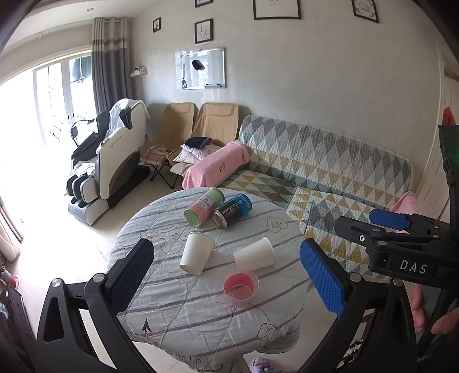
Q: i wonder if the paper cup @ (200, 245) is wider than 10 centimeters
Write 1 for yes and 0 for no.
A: 0
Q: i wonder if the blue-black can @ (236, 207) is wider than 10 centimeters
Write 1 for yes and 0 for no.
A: 0
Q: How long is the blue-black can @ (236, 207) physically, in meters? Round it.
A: 0.12 meters
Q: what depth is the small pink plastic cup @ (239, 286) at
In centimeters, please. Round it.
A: 35 centimeters
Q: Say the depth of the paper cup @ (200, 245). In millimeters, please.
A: 384 millimeters
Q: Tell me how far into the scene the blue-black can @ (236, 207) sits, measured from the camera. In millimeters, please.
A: 497 millimeters
